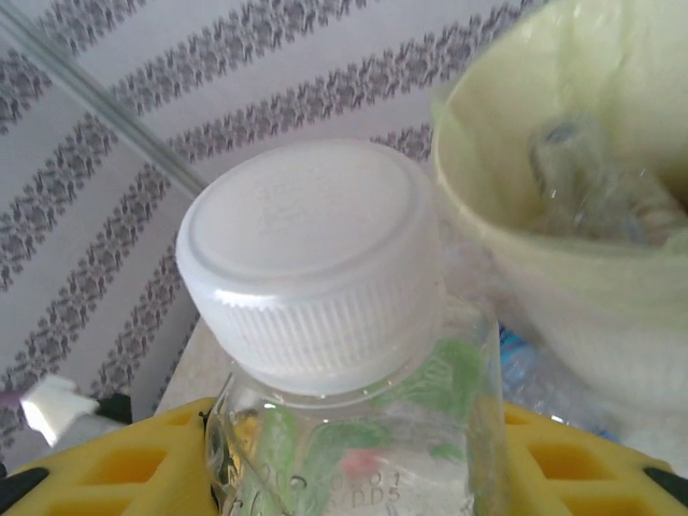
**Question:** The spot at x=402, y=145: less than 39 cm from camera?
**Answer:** No.

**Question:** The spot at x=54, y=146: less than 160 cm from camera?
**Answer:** Yes.

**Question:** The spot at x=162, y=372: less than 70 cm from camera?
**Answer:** No.

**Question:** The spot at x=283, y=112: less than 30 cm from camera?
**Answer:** No.

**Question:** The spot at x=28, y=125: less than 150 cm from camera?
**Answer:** Yes.

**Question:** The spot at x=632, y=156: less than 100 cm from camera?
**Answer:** Yes.

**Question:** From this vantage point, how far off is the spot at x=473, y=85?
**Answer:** 34.5 cm.

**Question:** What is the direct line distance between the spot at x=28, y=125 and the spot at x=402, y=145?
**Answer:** 62.8 cm.

